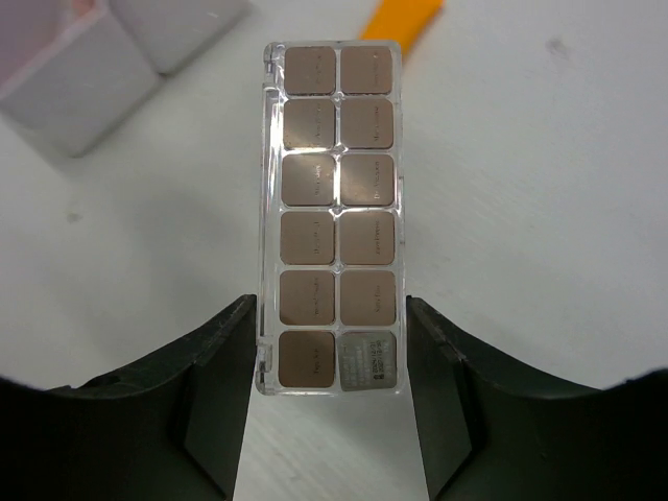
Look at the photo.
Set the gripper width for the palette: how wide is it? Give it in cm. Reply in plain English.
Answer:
The palette is approximately 5.1 cm in width.
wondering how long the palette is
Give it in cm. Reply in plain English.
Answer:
The longest side of the palette is approximately 12.9 cm.
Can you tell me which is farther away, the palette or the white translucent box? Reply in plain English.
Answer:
From the camera's viewpoint, the farther of the palette and the white translucent box is the white translucent box.
